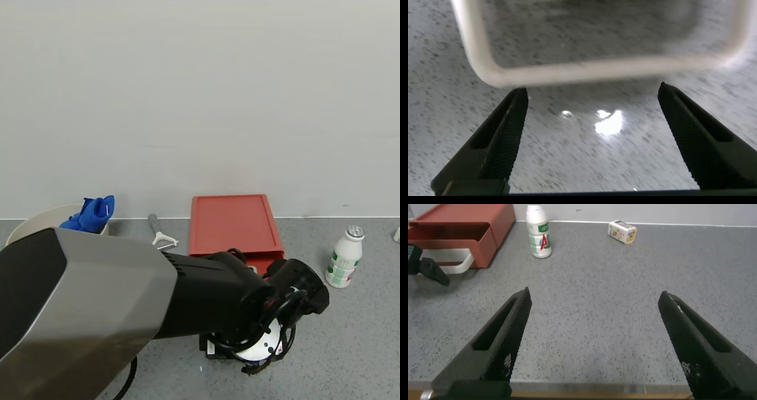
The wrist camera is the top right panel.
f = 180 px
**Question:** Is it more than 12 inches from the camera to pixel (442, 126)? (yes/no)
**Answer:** no

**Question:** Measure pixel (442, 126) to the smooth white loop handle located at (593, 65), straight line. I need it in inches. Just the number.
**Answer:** 5.5

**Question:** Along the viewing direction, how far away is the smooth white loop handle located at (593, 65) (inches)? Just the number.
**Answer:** 5.3

